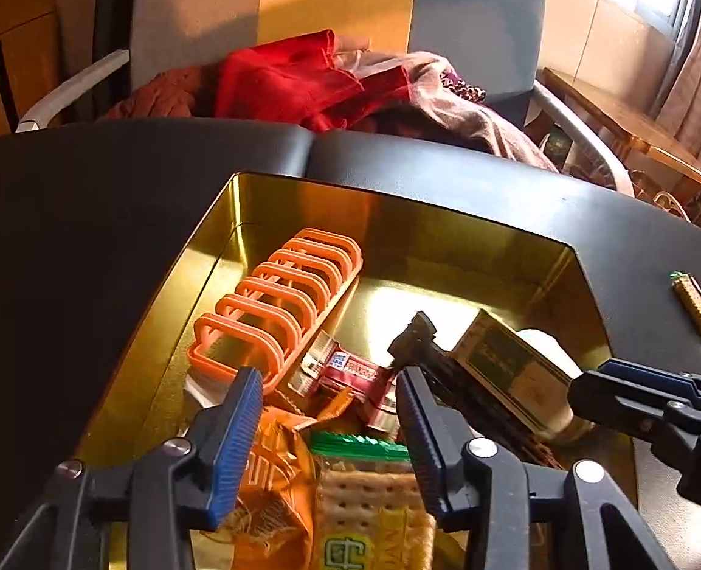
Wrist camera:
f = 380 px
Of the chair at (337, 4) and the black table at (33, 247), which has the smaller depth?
the black table
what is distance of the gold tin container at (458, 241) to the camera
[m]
0.276 meters
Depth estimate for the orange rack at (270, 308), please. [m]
0.175 meters
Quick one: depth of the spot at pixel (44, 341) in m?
0.202 meters
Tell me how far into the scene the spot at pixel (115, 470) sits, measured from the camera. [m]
0.068 meters
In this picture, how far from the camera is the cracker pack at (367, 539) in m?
0.120 meters
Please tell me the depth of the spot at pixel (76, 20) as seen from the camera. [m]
0.817 meters
